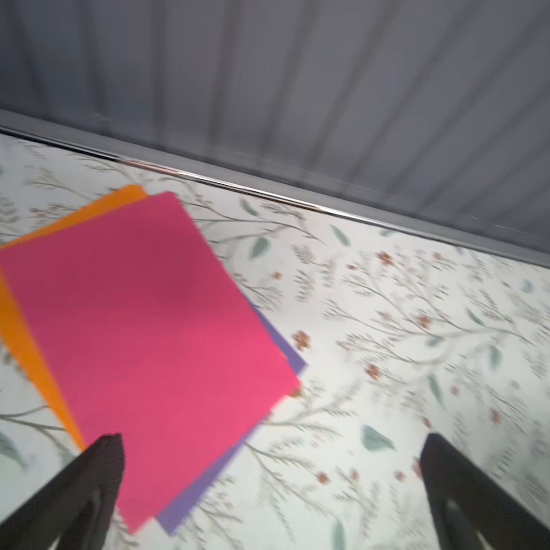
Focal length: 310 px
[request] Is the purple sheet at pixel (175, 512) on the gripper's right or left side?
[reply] Left
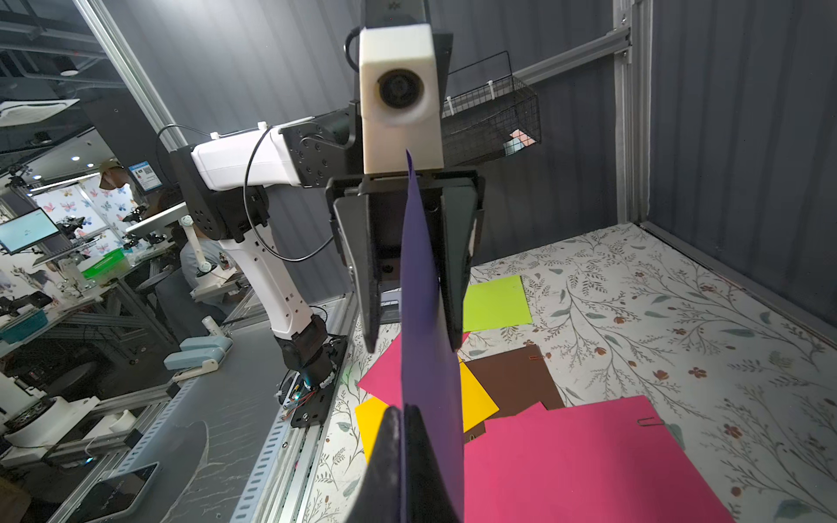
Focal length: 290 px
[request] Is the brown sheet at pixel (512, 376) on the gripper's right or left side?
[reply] Right
